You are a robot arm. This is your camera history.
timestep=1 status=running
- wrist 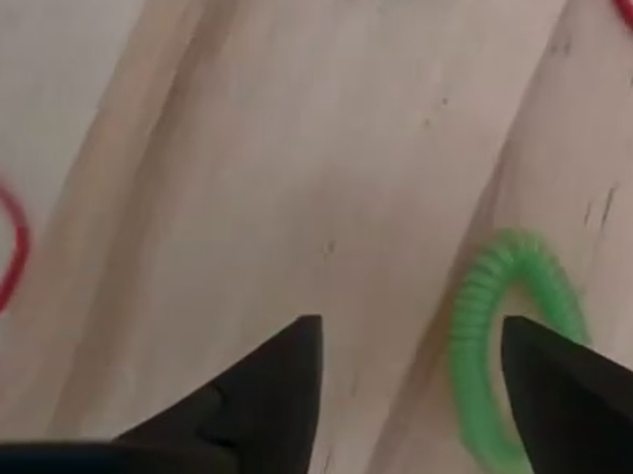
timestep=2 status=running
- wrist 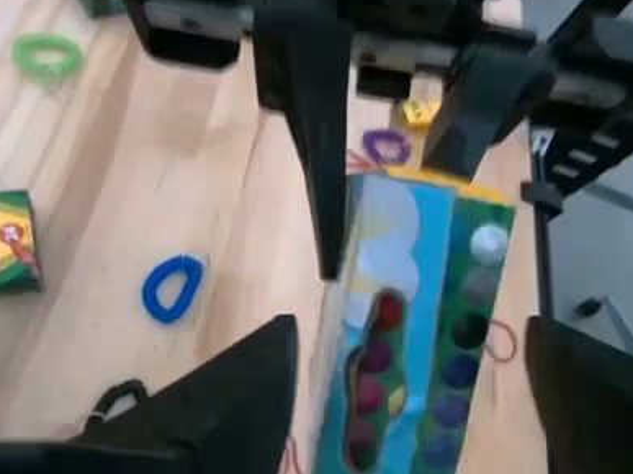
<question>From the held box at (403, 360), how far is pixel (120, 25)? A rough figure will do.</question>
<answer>approx. 54 centimeters</answer>
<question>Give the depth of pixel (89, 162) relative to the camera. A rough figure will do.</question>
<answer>approx. 47 centimeters</answer>
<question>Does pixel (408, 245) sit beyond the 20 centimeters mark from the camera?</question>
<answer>no</answer>
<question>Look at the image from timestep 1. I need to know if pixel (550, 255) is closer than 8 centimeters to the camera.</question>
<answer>no</answer>
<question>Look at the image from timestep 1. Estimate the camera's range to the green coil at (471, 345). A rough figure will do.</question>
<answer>approx. 13 centimeters</answer>
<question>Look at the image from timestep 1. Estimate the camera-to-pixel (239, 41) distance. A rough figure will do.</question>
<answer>approx. 13 centimeters</answer>
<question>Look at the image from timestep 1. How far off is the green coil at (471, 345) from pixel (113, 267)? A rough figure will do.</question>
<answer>approx. 9 centimeters</answer>
